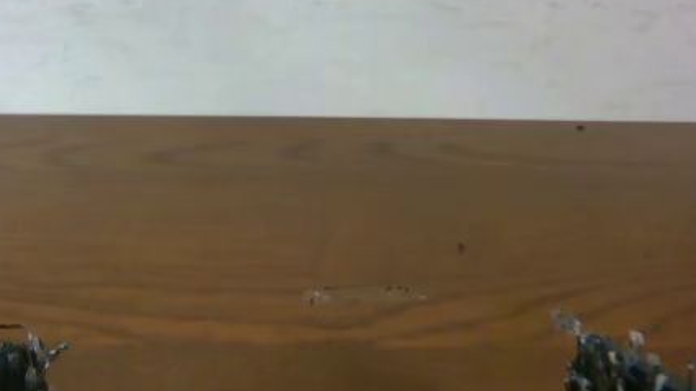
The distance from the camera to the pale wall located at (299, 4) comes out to 56 cm.
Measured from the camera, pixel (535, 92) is 63 cm away.
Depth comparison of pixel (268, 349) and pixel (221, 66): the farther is pixel (221, 66).
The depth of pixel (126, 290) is 35 cm.
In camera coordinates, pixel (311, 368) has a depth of 31 cm.
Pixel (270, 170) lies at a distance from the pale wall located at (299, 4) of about 19 cm.
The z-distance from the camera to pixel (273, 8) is 56 cm.
